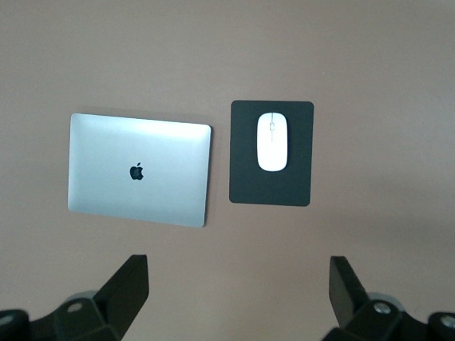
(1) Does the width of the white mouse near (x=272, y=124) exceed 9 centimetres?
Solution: Nope
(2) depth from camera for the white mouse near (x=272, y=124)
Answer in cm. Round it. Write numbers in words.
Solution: Sixty centimetres
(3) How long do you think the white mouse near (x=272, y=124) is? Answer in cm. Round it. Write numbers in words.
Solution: Eleven centimetres
